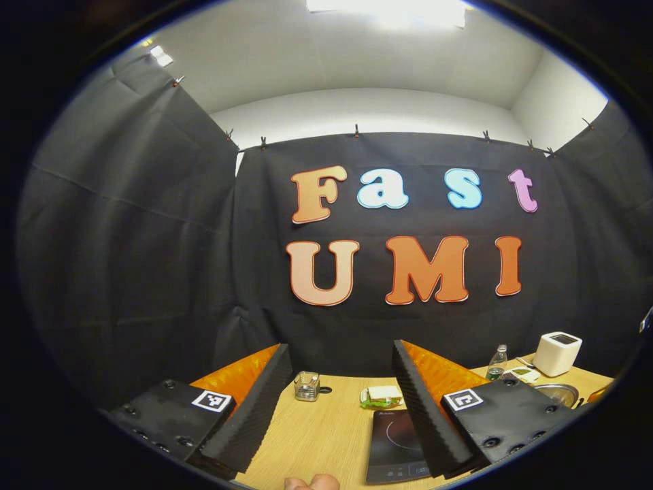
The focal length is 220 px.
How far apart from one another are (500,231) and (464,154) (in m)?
0.482

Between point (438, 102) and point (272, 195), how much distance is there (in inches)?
78.63

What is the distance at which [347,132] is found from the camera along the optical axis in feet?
3.467

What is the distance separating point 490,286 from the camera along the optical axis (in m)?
0.713

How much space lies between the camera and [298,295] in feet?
2.967

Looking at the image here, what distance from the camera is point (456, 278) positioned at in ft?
2.488

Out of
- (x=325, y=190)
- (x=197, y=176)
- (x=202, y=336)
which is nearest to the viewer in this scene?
(x=202, y=336)

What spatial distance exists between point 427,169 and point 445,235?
376mm

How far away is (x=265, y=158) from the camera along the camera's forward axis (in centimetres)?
111.5

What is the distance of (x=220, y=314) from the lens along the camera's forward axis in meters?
0.779

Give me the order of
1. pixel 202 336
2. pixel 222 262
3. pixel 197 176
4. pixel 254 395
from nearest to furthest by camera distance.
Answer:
pixel 254 395 → pixel 202 336 → pixel 197 176 → pixel 222 262

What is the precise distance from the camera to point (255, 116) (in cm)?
187.9

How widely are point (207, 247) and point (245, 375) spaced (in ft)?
2.656

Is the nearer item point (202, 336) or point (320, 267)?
point (202, 336)

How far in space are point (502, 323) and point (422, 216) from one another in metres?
0.667

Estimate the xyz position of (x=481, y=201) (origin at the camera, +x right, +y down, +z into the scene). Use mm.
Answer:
(706, -229, 792)

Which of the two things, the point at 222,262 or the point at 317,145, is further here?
the point at 317,145

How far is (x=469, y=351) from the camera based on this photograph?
67.3 cm

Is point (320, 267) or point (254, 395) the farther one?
point (320, 267)

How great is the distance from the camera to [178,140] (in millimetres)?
571

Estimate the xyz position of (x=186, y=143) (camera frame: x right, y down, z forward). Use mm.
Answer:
(-544, -442, 625)

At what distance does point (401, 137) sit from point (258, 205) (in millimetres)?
844

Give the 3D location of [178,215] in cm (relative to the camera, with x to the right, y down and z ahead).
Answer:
(-51.1, -11.7, 62.0)
